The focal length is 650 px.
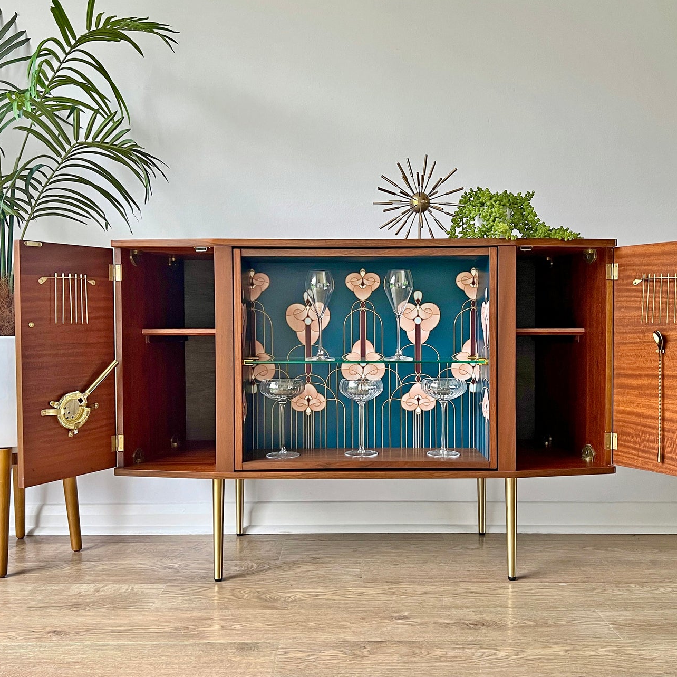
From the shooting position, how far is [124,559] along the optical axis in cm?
229

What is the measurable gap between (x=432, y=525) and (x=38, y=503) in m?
1.56

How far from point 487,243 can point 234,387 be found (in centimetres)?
89

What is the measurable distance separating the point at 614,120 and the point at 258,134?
4.56ft

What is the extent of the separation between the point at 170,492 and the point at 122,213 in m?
1.10

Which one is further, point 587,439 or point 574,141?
point 574,141

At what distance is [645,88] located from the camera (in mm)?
2513

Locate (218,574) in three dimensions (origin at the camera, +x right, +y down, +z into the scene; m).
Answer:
(-0.38, 0.75, 2.07)

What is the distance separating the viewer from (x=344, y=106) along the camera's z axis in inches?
100

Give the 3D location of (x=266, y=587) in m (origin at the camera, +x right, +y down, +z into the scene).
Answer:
(-0.23, 0.78, 2.03)

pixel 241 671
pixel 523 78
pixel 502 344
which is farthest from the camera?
pixel 523 78

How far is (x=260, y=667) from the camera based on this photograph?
157cm

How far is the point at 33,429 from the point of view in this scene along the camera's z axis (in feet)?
6.10

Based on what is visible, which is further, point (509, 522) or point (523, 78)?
point (523, 78)

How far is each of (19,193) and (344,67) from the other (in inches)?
53.5

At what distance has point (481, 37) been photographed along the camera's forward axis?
253cm

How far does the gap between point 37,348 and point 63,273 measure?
232mm

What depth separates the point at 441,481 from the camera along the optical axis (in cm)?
257

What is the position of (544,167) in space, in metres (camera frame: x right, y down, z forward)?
(0.81, -0.67, 2.54)

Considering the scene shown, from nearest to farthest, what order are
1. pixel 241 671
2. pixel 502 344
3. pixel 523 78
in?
pixel 241 671, pixel 502 344, pixel 523 78

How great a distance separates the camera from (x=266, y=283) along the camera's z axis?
2156 mm

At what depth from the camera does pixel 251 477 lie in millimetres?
1999

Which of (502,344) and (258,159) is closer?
(502,344)
